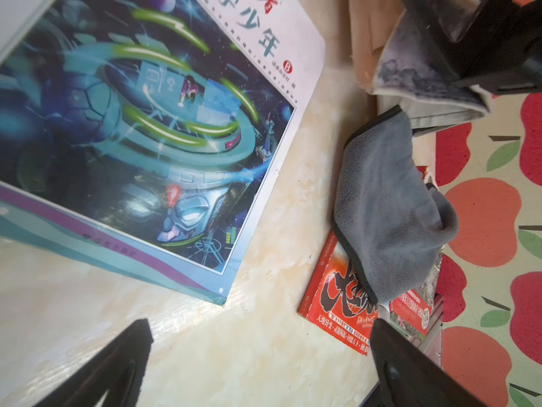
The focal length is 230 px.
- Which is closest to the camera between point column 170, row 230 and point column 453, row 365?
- Of point column 170, row 230 and point column 453, row 365, the one in front from the camera's view is point column 170, row 230.
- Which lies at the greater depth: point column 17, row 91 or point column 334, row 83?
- Of point column 17, row 91 and point column 334, row 83, the one sitting further away is point column 334, row 83.
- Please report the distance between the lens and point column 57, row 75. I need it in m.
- The depth of point column 57, row 75 is 0.118 meters.
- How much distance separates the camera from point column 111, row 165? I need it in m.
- The picture puts point column 111, row 165 at a depth of 0.136 meters.
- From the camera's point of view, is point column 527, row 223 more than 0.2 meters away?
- yes
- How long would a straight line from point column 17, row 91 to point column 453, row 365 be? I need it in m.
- Straight-line distance, point column 17, row 91 to point column 453, row 365: 0.902 meters.
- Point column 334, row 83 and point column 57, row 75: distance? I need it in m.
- Going straight from point column 334, row 83 to point column 57, row 75 covers 0.257 meters.
